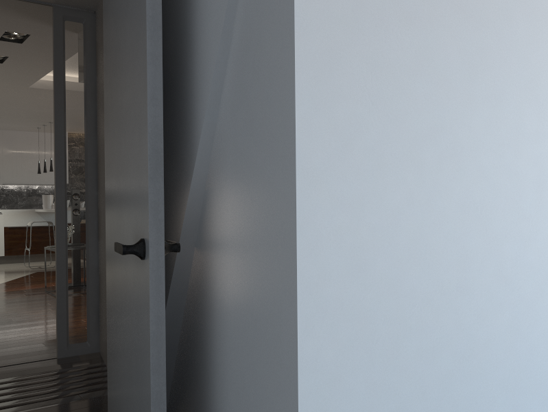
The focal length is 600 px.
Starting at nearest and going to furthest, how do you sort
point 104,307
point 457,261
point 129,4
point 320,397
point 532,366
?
point 320,397
point 457,261
point 532,366
point 129,4
point 104,307

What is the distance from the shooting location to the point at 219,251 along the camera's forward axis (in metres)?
1.70

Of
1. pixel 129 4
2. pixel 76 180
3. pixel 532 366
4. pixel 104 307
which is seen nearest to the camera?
pixel 532 366

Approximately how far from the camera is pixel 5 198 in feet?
41.4

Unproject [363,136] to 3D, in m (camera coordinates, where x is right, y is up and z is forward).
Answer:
(0.19, 0.15, 1.25)

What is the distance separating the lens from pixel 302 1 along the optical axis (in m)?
1.20

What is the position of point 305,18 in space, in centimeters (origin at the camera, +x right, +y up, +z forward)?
(6, 37, 120)

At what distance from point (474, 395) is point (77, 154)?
386cm

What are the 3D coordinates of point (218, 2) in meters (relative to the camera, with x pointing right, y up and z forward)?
(-0.14, 0.52, 1.58)

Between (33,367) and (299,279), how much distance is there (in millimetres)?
3678

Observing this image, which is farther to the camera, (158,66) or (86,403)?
(86,403)

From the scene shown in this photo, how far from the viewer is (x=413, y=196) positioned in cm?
130

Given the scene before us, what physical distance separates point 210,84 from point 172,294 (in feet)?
2.45

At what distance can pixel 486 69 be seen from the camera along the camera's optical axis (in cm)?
138

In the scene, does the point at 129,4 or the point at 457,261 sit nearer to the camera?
the point at 457,261

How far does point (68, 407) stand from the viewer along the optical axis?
3.45m

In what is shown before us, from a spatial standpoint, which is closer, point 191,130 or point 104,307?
point 191,130

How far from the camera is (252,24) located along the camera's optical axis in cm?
143

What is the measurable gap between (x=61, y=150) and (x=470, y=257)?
379cm

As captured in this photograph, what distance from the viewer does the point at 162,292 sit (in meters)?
1.69

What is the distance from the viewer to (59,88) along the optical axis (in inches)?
180

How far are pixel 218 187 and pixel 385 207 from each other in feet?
1.92

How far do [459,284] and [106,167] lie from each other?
1.61 metres
